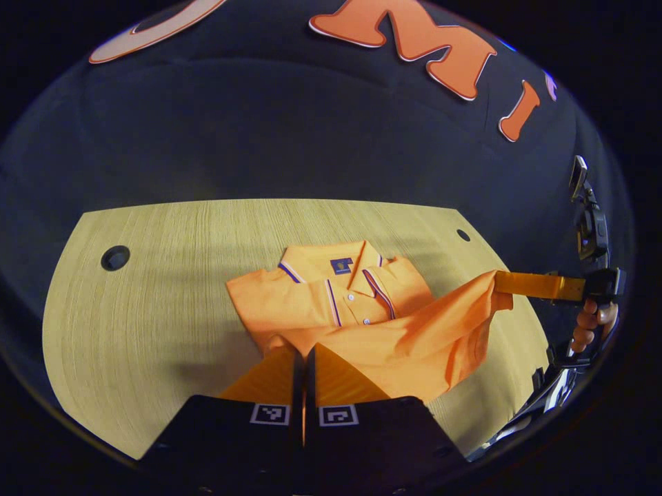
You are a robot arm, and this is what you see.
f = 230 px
What's the depth to pixel column 162, row 239?
29.4 cm
distance from camera to pixel column 259, row 103?
24.6 cm
What is the distance between the camera and pixel column 283, row 137?
31.9 cm
Which is farther away in this picture, pixel column 294, row 320 or pixel column 358, row 178?
Pixel column 358, row 178
